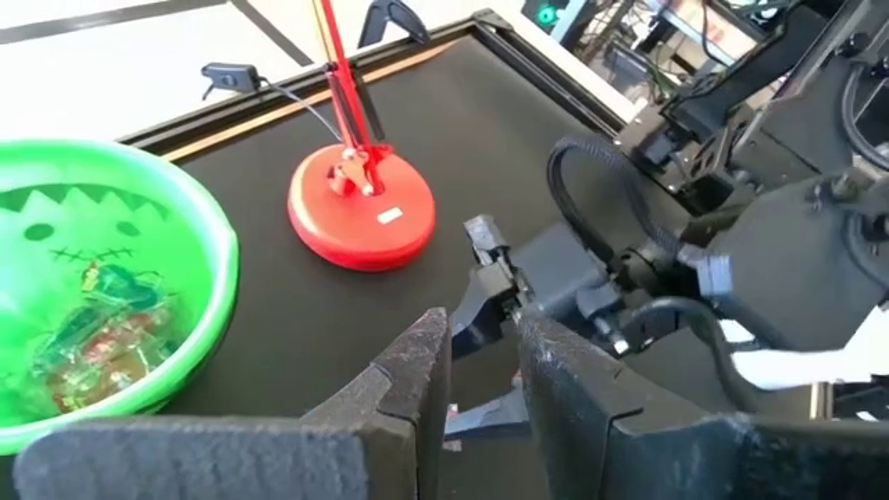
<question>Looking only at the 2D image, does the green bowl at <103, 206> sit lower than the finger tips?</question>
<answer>no</answer>
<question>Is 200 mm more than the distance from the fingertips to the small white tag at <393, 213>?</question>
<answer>no</answer>
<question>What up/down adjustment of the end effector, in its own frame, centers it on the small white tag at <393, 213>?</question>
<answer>60 mm down</answer>
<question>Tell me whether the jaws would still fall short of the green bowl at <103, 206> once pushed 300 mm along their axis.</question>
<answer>no</answer>
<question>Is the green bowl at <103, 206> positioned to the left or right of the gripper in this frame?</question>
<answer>left</answer>
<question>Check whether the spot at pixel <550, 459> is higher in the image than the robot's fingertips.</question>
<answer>no</answer>
